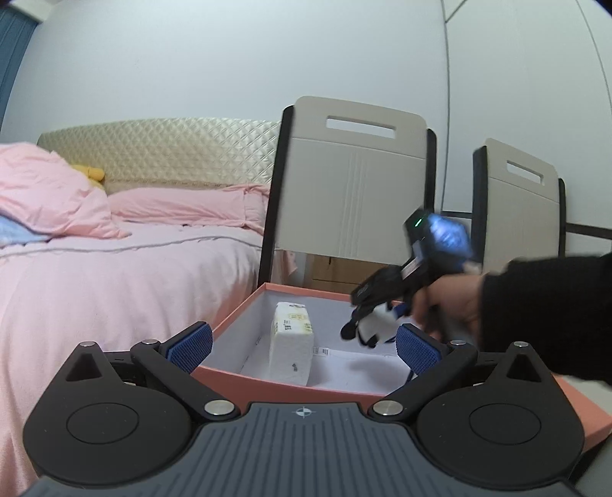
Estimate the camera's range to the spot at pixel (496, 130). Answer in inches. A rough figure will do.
42in
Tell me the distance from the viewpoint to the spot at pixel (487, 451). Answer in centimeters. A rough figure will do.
4cm
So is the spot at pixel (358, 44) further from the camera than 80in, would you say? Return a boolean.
false
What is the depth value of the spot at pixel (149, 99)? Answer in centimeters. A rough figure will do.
127cm
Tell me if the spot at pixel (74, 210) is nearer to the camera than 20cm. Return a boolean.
false
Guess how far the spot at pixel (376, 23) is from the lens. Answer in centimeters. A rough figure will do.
124cm
